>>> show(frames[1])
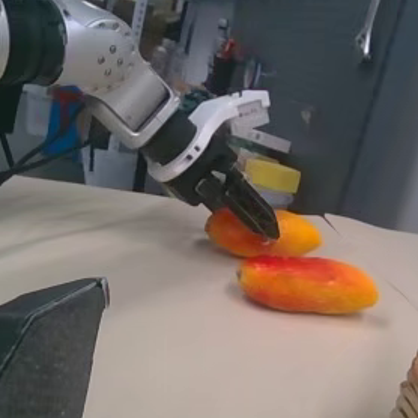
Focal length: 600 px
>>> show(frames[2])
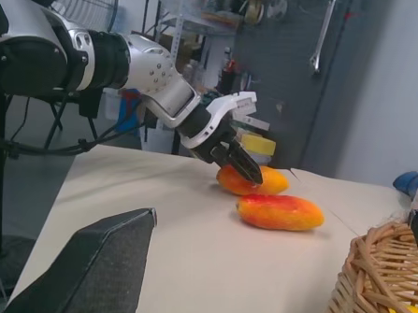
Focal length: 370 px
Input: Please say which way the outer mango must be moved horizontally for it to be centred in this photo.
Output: Left
